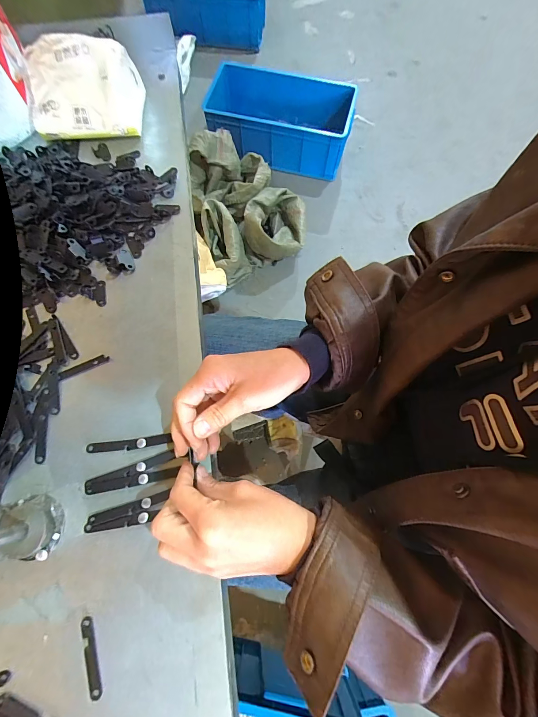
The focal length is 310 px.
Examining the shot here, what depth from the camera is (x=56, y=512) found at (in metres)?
0.265

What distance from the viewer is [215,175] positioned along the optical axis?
1210mm

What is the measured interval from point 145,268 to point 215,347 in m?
0.163

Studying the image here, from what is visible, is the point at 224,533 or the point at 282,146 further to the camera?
the point at 282,146

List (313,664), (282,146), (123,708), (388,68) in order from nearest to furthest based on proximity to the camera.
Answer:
(313,664)
(123,708)
(282,146)
(388,68)

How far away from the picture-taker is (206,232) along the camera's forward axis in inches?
46.38

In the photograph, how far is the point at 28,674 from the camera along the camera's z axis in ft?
0.776

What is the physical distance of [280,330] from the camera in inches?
18.85

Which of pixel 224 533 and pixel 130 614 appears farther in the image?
pixel 130 614

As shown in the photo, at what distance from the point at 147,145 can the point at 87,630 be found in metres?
0.502

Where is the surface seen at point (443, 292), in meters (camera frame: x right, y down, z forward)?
(0.127, -0.048, 0.228)

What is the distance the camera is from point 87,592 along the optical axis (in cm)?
25.1

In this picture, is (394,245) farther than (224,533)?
Yes

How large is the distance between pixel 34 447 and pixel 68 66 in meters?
0.399

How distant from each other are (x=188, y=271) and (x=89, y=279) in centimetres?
10.5

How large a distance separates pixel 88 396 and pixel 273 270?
1.051 metres

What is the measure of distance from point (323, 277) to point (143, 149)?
29.6 cm

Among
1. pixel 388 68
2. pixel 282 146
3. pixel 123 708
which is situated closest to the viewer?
pixel 123 708

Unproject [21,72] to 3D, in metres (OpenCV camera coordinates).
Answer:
(-0.282, -0.327, 0.359)

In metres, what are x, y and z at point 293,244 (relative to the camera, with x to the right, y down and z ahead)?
(0.090, -0.423, 1.172)

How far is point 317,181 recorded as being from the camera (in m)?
1.392

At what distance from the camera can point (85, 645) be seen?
0.242m

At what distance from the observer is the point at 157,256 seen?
344 millimetres
